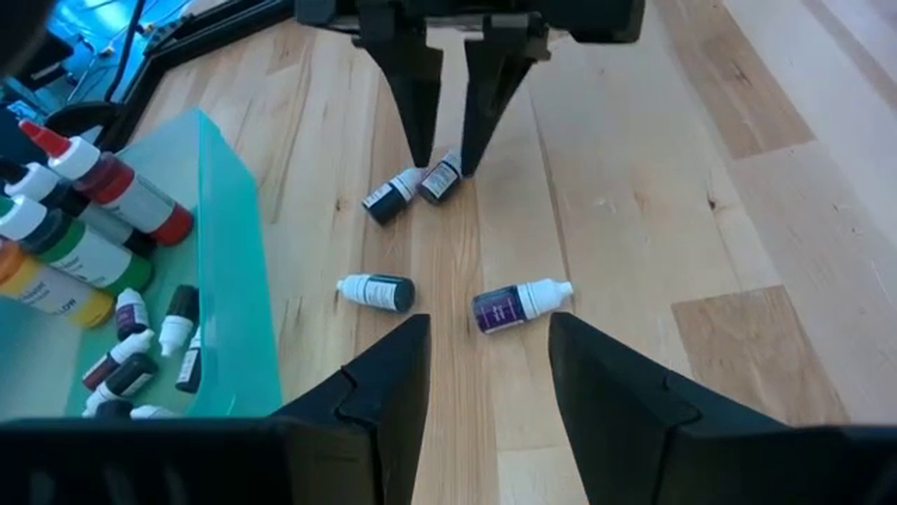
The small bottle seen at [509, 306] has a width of 1.7 cm.
